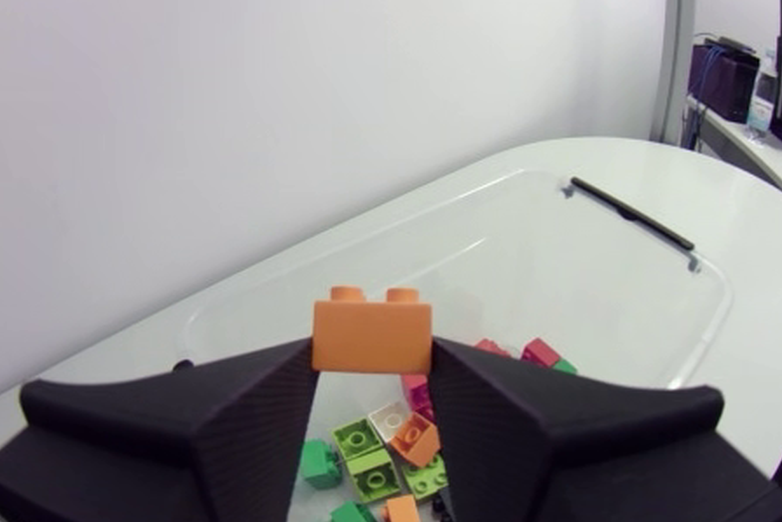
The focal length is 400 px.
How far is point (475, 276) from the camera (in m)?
0.302
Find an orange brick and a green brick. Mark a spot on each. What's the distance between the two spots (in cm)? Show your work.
Orange brick: pixel (374, 339), depth ≈ 9.4 cm
Green brick: pixel (370, 468), depth ≈ 25.2 cm
Gap across the image ≈ 14.0 cm
Depth gap = 25.2 − 9.4 = 15.8 cm
Total distance = √(gap across the image² + depth gap²) = √(14.0² + 15.8²) = 21.1 cm
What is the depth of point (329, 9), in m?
0.430
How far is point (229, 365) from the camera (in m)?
0.071
